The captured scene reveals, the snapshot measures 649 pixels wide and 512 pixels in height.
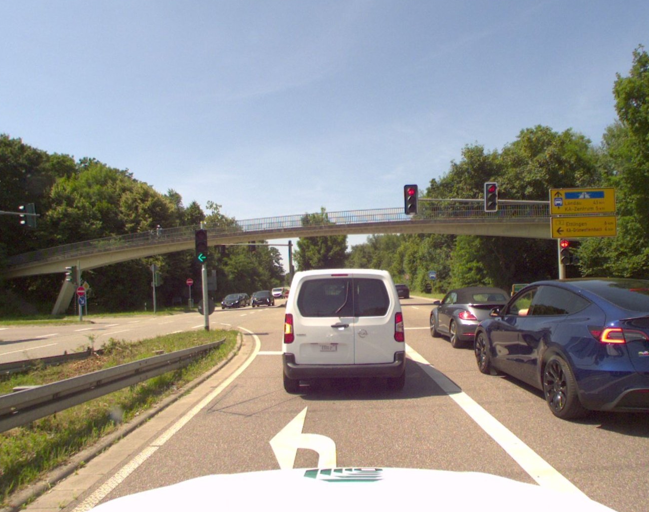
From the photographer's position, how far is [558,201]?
2246 cm

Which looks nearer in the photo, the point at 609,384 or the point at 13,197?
the point at 609,384

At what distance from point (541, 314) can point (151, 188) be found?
6110 cm

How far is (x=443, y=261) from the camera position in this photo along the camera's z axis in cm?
5617

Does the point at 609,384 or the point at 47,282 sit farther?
the point at 47,282

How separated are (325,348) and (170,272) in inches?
2269

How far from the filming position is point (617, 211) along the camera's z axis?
25.8 meters

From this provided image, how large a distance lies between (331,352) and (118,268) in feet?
165

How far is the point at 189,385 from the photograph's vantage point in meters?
7.45

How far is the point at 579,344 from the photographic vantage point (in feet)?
16.5

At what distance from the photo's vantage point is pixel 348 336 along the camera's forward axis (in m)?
6.61

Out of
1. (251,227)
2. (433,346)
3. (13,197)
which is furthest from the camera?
(13,197)

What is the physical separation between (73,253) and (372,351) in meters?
52.7

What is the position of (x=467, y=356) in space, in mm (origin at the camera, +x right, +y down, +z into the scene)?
(3077, 2130, 10133)

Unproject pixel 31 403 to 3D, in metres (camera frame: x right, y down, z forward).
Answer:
(-2.73, 1.37, 4.50)

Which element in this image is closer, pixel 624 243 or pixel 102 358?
pixel 102 358

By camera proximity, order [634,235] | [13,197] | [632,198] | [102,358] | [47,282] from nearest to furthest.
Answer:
1. [102,358]
2. [634,235]
3. [632,198]
4. [13,197]
5. [47,282]

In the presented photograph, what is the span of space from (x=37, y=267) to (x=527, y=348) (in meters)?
52.1

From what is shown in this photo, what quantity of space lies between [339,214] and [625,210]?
1912cm

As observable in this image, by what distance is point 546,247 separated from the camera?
4870 cm

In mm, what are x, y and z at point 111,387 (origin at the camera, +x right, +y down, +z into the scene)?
(-2607, 1596, 5904)

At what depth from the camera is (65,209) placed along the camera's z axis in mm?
52013

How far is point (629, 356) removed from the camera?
15.2ft
